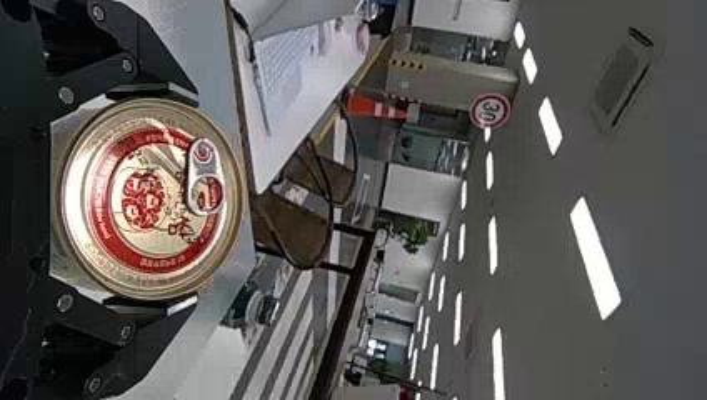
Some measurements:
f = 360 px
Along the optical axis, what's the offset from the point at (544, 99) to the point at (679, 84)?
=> -2.6 m
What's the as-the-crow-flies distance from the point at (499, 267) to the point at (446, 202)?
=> 4.3 m
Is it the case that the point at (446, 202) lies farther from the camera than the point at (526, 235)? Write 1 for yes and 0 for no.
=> 1
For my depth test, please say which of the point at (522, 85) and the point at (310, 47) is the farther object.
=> The point at (522, 85)
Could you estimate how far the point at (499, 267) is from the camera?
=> 5.4 m
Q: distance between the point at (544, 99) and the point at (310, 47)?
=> 5.1 m
